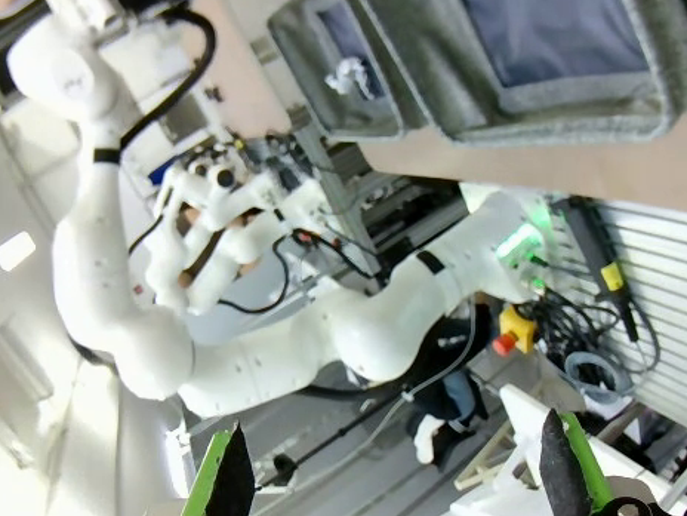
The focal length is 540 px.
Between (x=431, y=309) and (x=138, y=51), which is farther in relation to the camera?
(x=138, y=51)

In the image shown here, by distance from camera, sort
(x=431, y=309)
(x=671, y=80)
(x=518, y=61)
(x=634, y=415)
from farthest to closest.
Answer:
(x=634, y=415)
(x=431, y=309)
(x=518, y=61)
(x=671, y=80)

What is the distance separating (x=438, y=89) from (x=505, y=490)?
36.34 inches

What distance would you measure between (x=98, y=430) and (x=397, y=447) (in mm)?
2384

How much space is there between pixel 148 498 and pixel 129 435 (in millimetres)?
701

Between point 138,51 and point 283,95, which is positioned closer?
point 283,95

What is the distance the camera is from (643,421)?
0.993m

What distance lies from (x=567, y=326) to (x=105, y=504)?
290.4cm

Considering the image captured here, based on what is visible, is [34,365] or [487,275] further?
[34,365]

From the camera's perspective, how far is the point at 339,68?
0.778m

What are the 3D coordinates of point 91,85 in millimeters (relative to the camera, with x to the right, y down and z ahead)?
(-350, -243, 673)

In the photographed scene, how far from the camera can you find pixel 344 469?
4.287 m

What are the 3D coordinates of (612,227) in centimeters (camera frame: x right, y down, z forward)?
(38.2, -4.8, 71.0)

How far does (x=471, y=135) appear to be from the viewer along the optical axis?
50.6cm

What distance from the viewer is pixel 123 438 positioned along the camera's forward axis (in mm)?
3812

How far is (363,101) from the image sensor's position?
846 mm

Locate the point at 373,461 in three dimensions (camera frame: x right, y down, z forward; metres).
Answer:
(0.243, 1.676, 4.259)

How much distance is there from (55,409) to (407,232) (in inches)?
99.60

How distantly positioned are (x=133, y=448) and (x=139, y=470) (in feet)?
0.873

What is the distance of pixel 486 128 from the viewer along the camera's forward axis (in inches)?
19.37

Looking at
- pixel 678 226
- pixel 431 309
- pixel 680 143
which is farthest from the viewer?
pixel 431 309

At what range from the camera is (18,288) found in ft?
12.317

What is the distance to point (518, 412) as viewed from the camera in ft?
3.687
